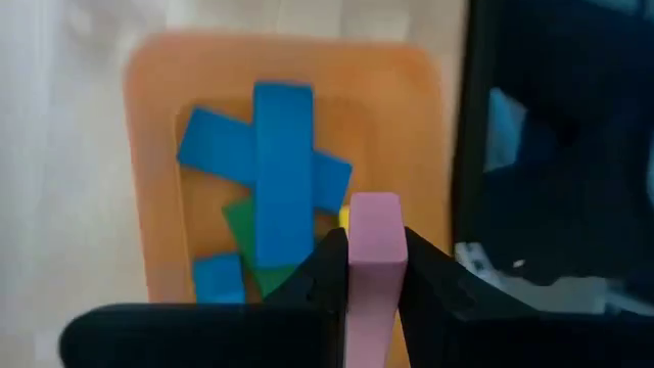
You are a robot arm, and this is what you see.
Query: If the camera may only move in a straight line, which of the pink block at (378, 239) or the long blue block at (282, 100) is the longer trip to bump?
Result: the long blue block
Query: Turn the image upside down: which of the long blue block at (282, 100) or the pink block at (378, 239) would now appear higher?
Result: the pink block
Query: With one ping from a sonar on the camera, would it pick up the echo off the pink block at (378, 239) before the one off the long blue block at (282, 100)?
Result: yes
